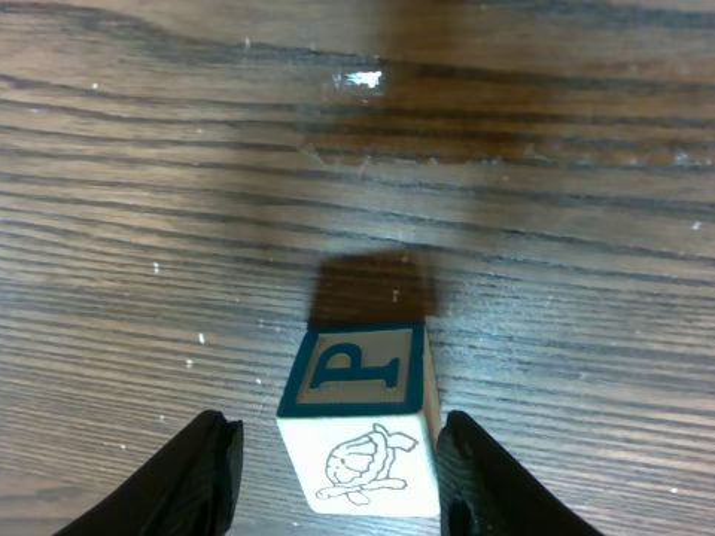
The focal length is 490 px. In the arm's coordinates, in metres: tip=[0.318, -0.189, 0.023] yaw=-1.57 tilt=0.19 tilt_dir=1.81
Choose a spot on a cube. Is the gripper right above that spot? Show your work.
Cube: pixel (358, 411)
Going straight down, the gripper lands at: (317, 438)
Gap right in the image ~ 0.008 m
Gap up in the image ~ 0.007 m
Image right, in the arm's axes = (cos(yaw), sin(yaw)) = (cos(-1.57), sin(-1.57)) = (0.001, -1.000)
Image up, in the arm's axes = (-sin(yaw), cos(yaw)) = (1.000, 0.001)
Move = gap right * image right + gap up * image up = 0.008 * (0.001, -1.000) + 0.007 * (1.000, 0.001) = (0.007, -0.008) m
Goal = tip + move = (0.318, -0.189) + (0.007, -0.008) = (0.325, -0.197) m
Distance to move = sqrt(0.007**2 + (-0.008)**2) = 0.011 m
Lined up (within 0.02 m)? 0.011 < 0.02, so yes
